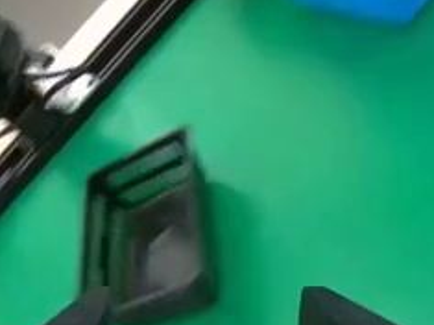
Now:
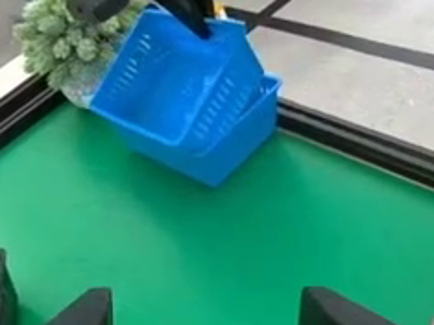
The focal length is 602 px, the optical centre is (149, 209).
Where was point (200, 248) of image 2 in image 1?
[394, 96]
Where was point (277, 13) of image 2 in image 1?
out of view
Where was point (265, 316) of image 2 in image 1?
out of view
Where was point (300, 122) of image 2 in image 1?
out of view
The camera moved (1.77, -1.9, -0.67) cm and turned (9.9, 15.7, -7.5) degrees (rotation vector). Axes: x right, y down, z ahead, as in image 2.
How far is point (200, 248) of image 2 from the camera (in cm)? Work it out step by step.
Same point in image 1: (394, 96)
Lens distortion: small
With the camera's turn undone = (394, 96) rotated by (-9.9, -15.7, 7.5) degrees = (220, 226)
Parallax in y = 226 - 248 = -22 px
Pixels from centre = 226 - 209 = 17 px
Depth = (focal length * move down - pixels from centre * move ahead) / parallax = (602 * (-1.9) - 17 * (-0.67)) / (-22) = (-1143.8 - (-11.39)) / (-22) = -1132.41 / (-22) = 51.5 cm
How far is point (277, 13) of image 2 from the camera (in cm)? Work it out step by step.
Same point in image 1: out of view, so can't triangulate
Estimated depth ~ 238.7 cm
